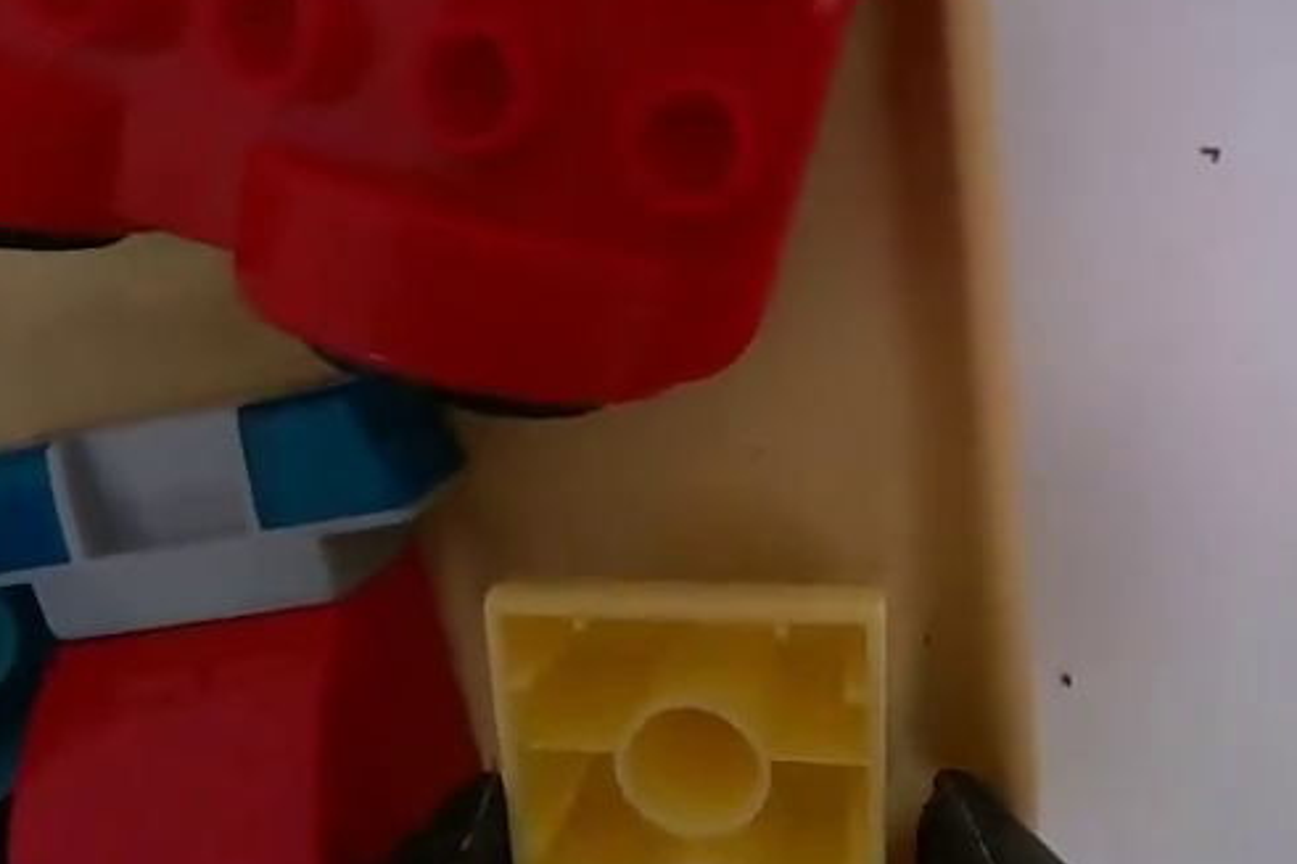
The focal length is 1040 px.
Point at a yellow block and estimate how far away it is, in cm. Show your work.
Position in the image: (825, 807)
Edge pixels: (513, 833), (883, 833)
Size in the image = 883 − 513 = 370 px
Real size ≈ 3.1 cm
Distance from the camera = focal length × real size / size in the image = 1040 × 3.1 / 370 = 8.7 cm
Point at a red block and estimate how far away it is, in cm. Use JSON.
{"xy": [173, 796], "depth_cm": 8.8}
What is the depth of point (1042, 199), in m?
0.093
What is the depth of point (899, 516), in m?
0.099
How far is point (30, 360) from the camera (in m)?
0.109
